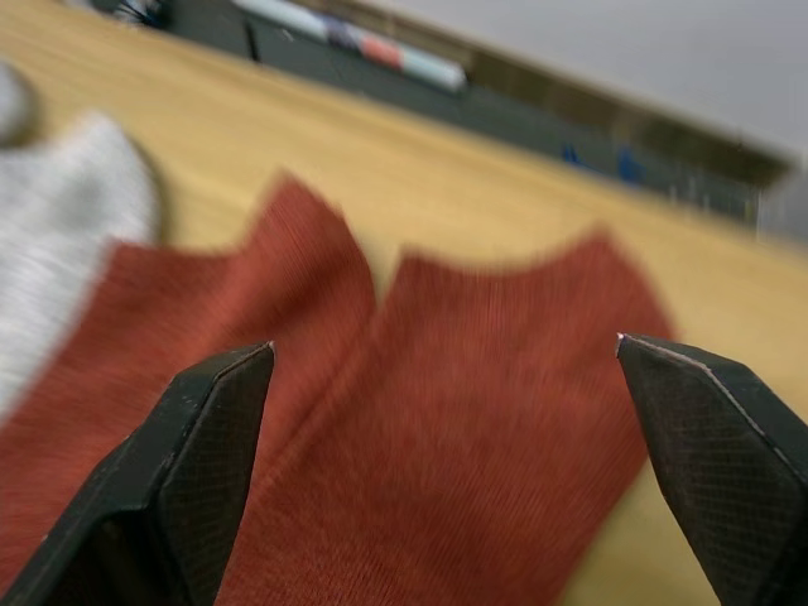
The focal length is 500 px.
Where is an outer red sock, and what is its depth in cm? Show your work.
Location: (467, 455)
Endpoints: (339, 375), (592, 538)
Apparent span = √((592 − 339)² + (538 − 375)²) = 301 px
Physical span ≈ 8.4 cm
Depth = focal length × physical span ÷ apparent span = 500 × 8.4 ÷ 301 = 14.0 cm
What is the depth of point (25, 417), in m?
0.147
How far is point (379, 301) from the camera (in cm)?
16.5
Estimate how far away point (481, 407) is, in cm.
14.8
